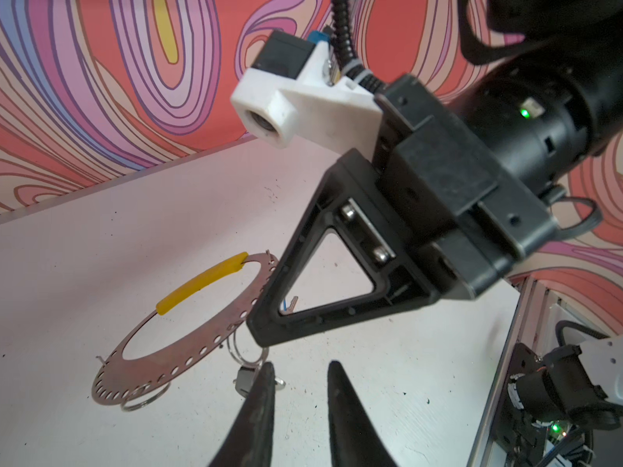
pixel [109, 128] depth from viewpoint ... 0.46 m
depth reading for pixel [107, 308] ... 0.36 m
point-to-point distance pixel [465, 434]–pixel [109, 128] ... 0.76 m
pixel [248, 190] ↔ pixel [298, 440] distance ... 0.43 m
distance from camera to pixel [298, 440] ... 0.34 m
depth of pixel [248, 190] ... 0.58 m
